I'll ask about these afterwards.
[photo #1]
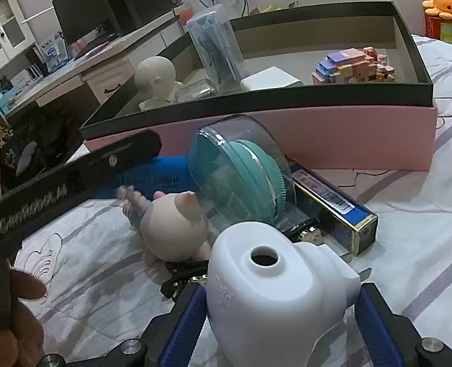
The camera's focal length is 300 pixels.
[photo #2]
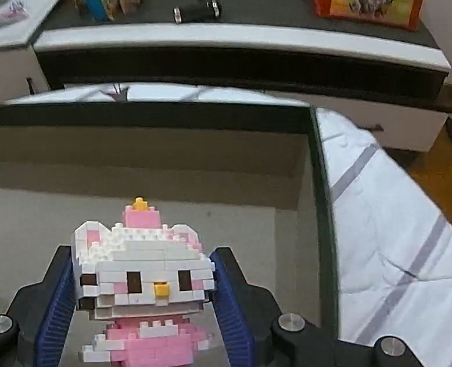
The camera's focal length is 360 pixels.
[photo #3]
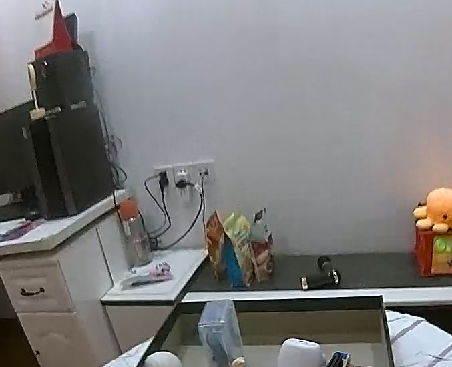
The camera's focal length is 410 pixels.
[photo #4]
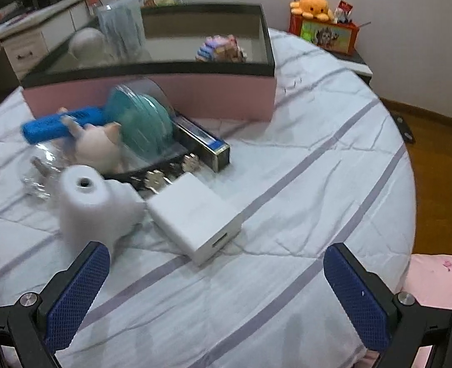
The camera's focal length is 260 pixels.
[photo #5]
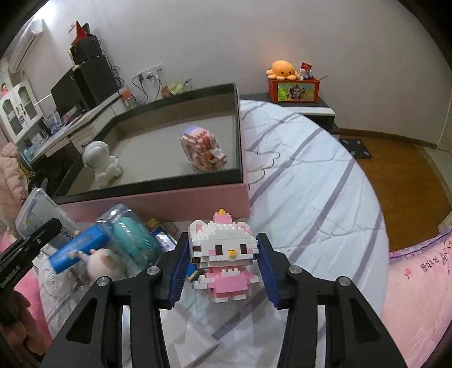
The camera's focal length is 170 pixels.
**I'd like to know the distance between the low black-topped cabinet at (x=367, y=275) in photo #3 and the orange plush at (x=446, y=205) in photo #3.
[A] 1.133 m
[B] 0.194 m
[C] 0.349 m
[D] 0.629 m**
C

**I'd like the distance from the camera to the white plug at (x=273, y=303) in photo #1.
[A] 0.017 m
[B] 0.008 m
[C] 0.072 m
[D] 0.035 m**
C

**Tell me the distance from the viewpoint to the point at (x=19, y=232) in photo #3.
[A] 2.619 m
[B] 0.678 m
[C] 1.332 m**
C

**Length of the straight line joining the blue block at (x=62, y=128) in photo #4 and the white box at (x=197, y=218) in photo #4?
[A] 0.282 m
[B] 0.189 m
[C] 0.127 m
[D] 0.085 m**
C

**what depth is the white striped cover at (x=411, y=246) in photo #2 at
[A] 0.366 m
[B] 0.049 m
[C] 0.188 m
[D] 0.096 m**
C

